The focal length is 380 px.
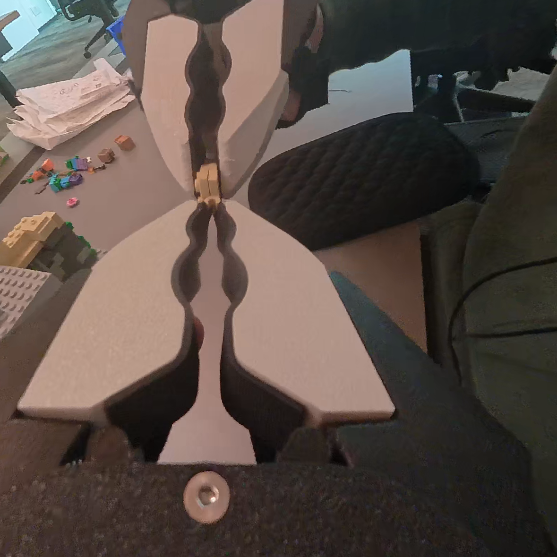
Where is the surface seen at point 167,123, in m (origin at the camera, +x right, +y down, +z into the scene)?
(-0.047, -0.065, 0.145)

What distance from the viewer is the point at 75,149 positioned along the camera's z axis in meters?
0.546

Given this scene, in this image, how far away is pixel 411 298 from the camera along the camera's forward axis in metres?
0.277

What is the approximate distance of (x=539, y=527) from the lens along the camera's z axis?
62 mm

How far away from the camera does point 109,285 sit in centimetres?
8.3

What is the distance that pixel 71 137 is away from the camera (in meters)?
0.558

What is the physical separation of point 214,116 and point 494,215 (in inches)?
6.56

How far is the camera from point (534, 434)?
0.175m

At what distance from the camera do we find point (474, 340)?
0.213 m

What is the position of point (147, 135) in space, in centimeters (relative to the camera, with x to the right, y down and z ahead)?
(-19.7, -21.5, 51.3)

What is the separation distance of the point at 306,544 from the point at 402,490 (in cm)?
1.5

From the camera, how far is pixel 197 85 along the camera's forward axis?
15.9 centimetres

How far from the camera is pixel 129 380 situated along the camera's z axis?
0.066m

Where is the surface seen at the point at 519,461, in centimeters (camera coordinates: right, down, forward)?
(8.8, 6.7, 17.5)
